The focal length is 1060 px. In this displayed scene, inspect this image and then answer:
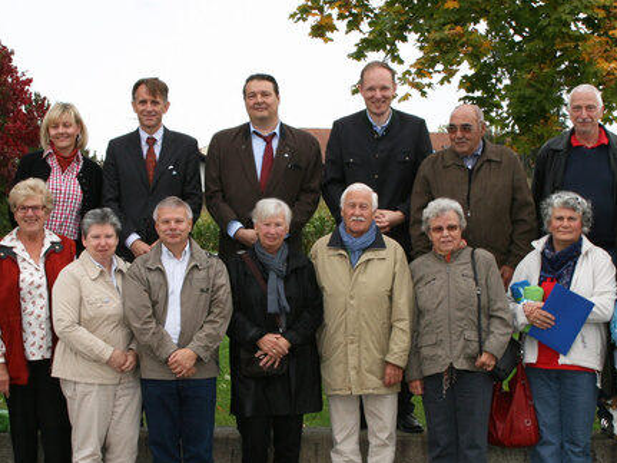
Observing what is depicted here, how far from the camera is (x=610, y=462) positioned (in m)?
6.82

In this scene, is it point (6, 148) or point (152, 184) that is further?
point (6, 148)

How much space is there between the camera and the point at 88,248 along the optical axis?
644cm

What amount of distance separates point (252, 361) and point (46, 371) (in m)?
1.29

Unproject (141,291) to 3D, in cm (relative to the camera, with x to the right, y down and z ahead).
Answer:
(-100, 36, 632)

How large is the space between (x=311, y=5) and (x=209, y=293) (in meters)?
14.5

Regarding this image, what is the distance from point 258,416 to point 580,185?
259 cm

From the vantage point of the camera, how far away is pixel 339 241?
6554mm

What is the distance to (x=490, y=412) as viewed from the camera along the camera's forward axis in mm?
6644

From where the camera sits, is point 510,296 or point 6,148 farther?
point 6,148

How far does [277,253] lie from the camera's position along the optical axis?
6.48m

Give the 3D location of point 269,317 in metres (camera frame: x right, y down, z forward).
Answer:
(-0.23, 0.52, 6.39)

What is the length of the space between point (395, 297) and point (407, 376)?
0.50 meters

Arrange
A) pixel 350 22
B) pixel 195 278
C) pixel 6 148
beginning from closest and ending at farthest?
pixel 195 278 → pixel 350 22 → pixel 6 148

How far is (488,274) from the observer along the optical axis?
6.45m

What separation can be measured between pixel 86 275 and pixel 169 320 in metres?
0.58

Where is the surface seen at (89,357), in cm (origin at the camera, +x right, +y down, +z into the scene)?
(-132, 76, 635)

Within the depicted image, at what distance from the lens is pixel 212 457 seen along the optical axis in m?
6.62

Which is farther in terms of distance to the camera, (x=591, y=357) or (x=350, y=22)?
(x=350, y=22)

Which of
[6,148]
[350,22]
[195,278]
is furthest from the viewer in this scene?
[6,148]

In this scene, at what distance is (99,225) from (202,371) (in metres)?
1.08

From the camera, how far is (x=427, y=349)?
254 inches

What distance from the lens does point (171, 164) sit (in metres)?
7.18
